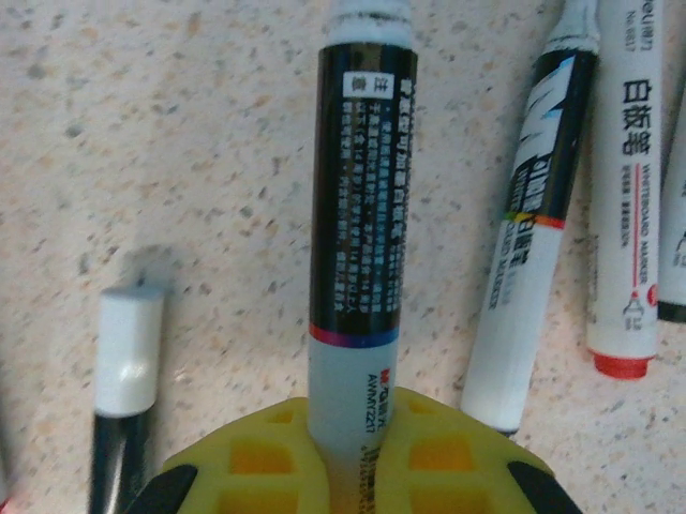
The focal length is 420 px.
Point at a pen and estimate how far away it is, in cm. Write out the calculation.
Pixel: (527, 248)
Endpoints: (506, 206), (564, 220)
Apparent size = √((564 − 506)² + (220 − 206)²) = 60 px
Physical size ≈ 1.5 cm
Distance = focal length × physical size / apparent size = 420 × 1.5 / 60 = 10.5 cm
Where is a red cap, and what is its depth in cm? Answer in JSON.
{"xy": [617, 368], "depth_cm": 11.4}
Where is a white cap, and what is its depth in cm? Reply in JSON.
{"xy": [127, 363], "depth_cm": 10.5}
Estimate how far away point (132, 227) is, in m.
0.116
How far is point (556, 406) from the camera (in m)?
0.128
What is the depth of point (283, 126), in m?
0.115
